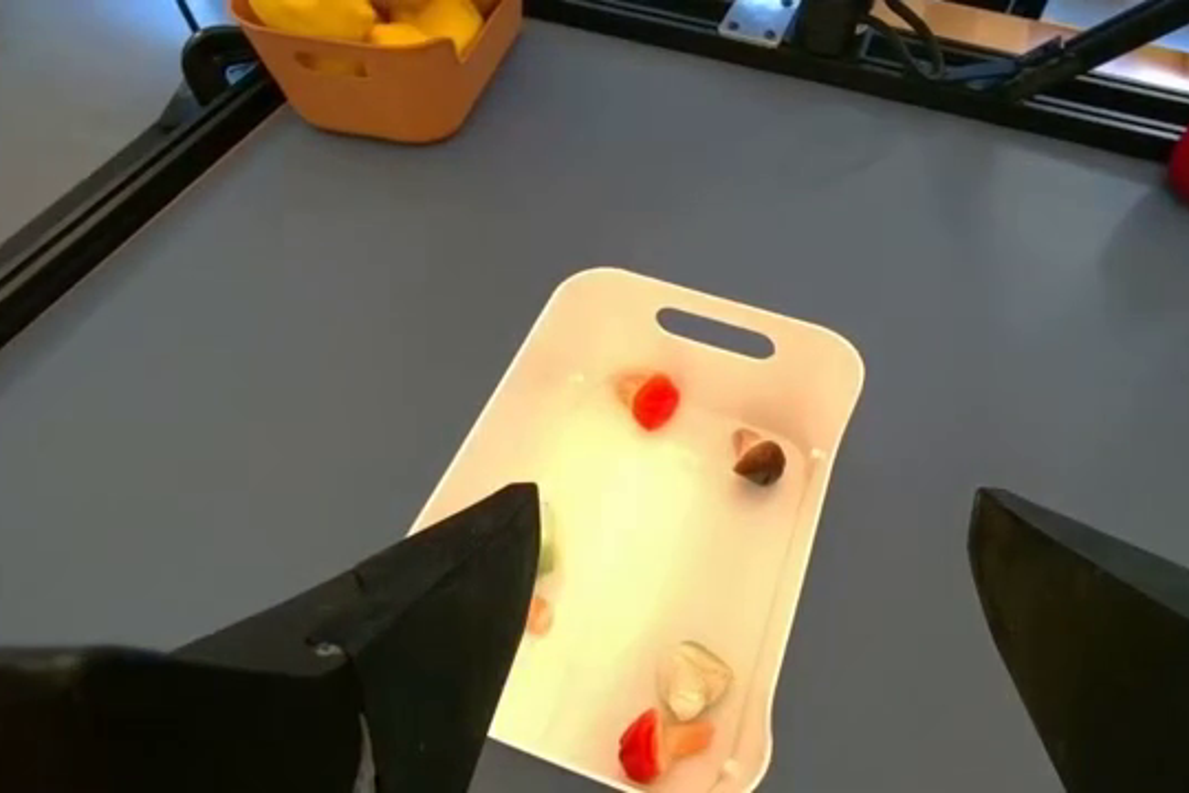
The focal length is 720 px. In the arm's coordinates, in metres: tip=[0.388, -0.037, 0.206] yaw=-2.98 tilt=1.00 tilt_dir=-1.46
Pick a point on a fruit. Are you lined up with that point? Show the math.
Fruit: at (655, 745)
Going straight down, the gripper lands at: (671, 769)
Offset right in the picture ~ -0.006 m
Offset up in the picture ~ 0.007 m
Picture right, in the arm's axes = (cos(yaw), sin(yaw)) = (cos(-2.98), sin(-2.98)) = (-0.987, -0.161)
Picture up, in the arm's axes = (-sin(yaw), cos(yaw)) = (0.161, -0.987)
Move = offset right * picture right + offset up * picture up = -0.006 * (-0.987, -0.161) + 0.007 * (0.161, -0.987) = (0.007, -0.006) m
Goal = tip + move = (0.388, -0.037) + (0.007, -0.006) = (0.395, -0.043) m
Distance to move = sqrt(0.007**2 + (-0.006)**2) = 0.009 m
Lined up (within 0.02 m)? 0.009 < 0.02, so yes
